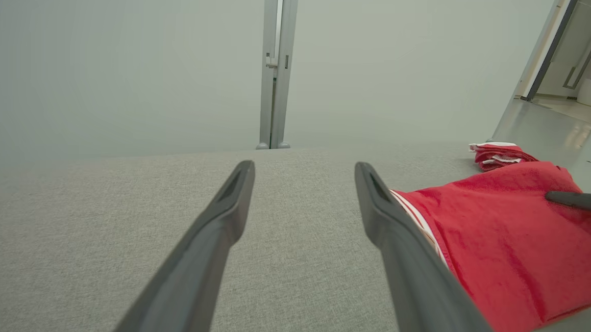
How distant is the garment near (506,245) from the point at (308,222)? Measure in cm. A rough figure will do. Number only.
21
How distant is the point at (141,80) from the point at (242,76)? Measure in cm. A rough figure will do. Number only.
25
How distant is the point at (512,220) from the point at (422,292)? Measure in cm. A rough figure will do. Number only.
30
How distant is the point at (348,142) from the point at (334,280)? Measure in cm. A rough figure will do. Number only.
69
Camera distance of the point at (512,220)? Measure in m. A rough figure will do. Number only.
0.27
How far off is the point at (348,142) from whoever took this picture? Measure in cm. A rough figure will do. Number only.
88
